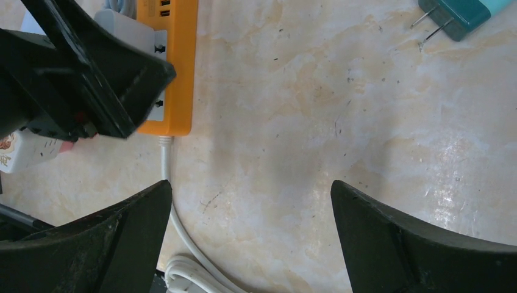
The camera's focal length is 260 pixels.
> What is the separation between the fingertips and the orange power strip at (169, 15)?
Approximately 182 millimetres.
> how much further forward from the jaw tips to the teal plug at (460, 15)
Approximately 78 millimetres.
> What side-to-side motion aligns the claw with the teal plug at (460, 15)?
123 millimetres right.
